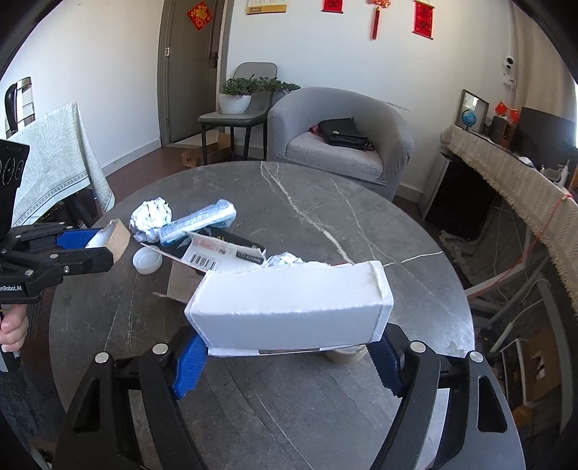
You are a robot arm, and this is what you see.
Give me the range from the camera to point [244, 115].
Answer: Approx. 1.21 m.
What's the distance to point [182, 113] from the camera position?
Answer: Approx. 2.01 m.
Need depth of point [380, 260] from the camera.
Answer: Approx. 0.23 m.
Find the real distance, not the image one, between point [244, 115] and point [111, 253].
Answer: Approx. 1.37 m.
